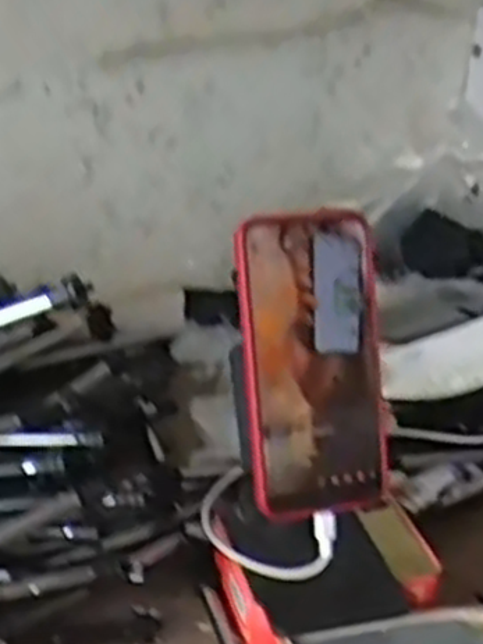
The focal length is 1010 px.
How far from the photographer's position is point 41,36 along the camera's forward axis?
791 mm

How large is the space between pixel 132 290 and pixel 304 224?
38.6cm

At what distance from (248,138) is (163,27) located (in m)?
0.13

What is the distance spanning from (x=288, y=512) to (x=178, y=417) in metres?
0.27

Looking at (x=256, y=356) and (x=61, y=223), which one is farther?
(x=61, y=223)

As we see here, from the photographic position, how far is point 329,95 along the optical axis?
93.9 cm

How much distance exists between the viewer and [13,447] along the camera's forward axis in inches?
23.18

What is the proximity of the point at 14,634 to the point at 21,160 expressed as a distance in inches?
16.37

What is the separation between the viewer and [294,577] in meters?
0.56

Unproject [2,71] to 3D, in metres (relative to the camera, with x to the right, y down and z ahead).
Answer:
(-0.183, -0.189, 0.796)

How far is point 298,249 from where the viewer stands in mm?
551

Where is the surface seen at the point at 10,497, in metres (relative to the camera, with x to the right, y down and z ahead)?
(-0.127, 0.096, 0.544)

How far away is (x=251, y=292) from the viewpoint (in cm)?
54.6

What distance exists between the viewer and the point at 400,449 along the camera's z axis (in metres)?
0.73

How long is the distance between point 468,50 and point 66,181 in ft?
1.36

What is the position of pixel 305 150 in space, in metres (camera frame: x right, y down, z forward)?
(0.059, -0.155, 0.952)

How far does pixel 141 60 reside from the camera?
0.84m

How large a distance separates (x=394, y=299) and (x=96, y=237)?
261mm

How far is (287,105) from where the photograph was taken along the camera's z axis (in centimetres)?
93.0
